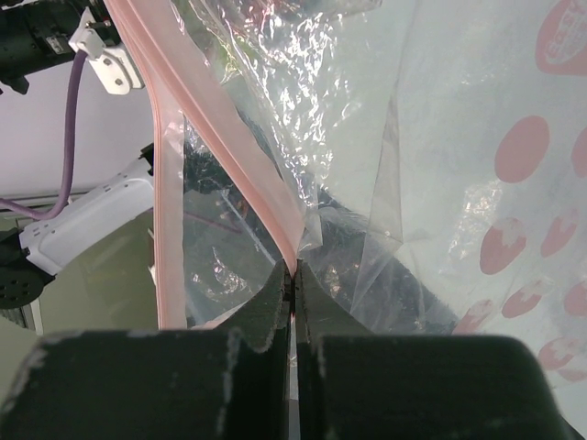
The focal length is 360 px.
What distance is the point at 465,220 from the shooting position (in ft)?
0.745

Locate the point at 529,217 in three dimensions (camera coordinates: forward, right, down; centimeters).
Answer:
(21.9, 14.4, 0.1)

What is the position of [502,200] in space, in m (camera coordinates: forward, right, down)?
(0.220, 0.127, -0.010)

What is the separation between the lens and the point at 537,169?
0.213 metres

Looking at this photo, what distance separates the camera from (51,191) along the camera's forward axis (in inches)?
30.55

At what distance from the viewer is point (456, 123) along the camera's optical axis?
0.704 ft

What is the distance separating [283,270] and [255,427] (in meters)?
0.076

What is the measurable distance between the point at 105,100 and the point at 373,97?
0.691 meters

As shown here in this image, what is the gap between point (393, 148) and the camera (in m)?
0.221

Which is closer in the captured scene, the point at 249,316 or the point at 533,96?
the point at 249,316

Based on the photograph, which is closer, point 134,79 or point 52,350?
point 52,350

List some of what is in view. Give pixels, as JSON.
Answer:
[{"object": "pink zipper", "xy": [238, 137]}]

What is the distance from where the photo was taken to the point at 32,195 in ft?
2.487

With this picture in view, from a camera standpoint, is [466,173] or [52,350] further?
[466,173]

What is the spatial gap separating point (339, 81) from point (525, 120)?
4.38 inches

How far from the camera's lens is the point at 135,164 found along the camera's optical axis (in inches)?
20.65

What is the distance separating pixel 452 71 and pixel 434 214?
0.085m

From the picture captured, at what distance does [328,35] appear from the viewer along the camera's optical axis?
0.627 feet
